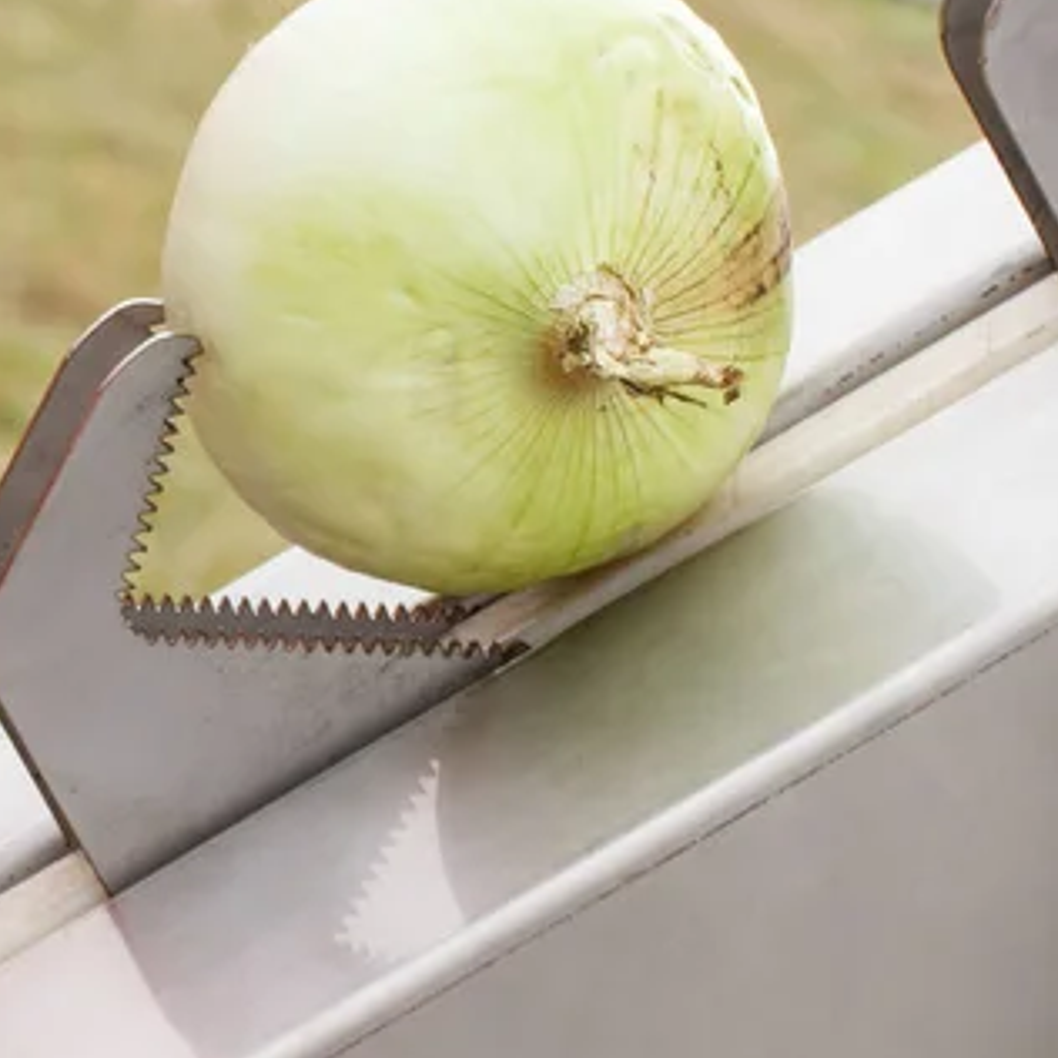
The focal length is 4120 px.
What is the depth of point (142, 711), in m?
0.623
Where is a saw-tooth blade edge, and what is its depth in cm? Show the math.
Position in the image: (282, 614)
Endpoints: (132, 540), (507, 657)
Span in the image = √((507 - 132)² + (657 - 540)²) = 393 px
Real span ≈ 6.1 cm
Depth = focal length × real span / span in the image = 4120 × 6.1 / 393 = 63.9 cm
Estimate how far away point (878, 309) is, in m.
0.707
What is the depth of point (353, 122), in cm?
62.3
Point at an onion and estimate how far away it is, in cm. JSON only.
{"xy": [480, 269], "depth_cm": 61.6}
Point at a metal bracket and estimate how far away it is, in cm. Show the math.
Position in the image: (125, 688)
Endpoints: (31, 426), (252, 808)
Span in the image = √((252 - 31)² + (808 - 426)²) = 441 px
Real span ≈ 6.6 cm
Depth = focal length × real span / span in the image = 4120 × 6.6 / 441 = 61.7 cm
